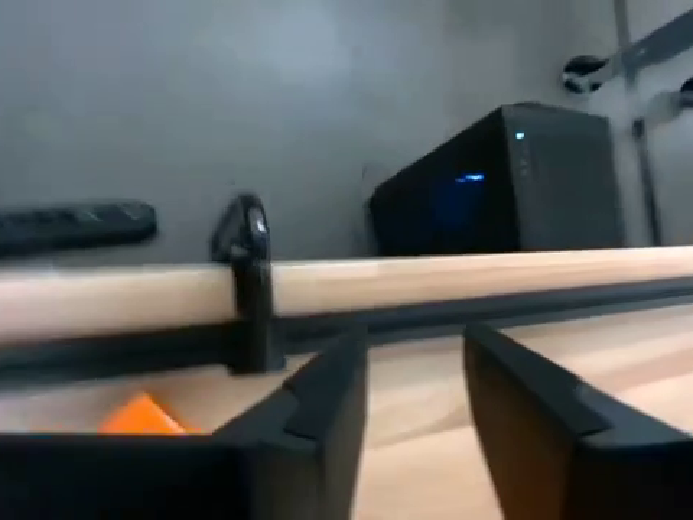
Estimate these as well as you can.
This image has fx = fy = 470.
Q: Measure the black PC tower near (519, 172) to the spot at pixel (204, 383), straight line. Use millimetres. Leave out the unit.
A: 592
Q: How far away from the viewer does the black PC tower near (519, 172) sit (millimetres)? Leave out the unit.
A: 674
Q: Measure how far the spot at pixel (602, 386) and the spot at pixel (641, 224) are from each other. Use millimetres. Leave out the unit.
A: 1301
Q: What's the range from the camera to the spot at pixel (456, 367) (millimetres)? Leave out the unit.
A: 255
Q: Could you estimate how far the spot at pixel (71, 116) is from the camera (millimetres)? Leave out the unit.
A: 906
Q: I want to know how far the spot at pixel (602, 386) is from the camera. Use millimetres. Leave out the unit.
A: 294
Q: Can you estimate how far the spot at pixel (456, 367) is from the spot at pixel (345, 176) (millimetres)? Leave out the unit.
A: 868
Q: Please tell me the depth of the spot at pixel (641, 224) as seen from the camera. Use millimetres. Leave out the unit.
A: 1355
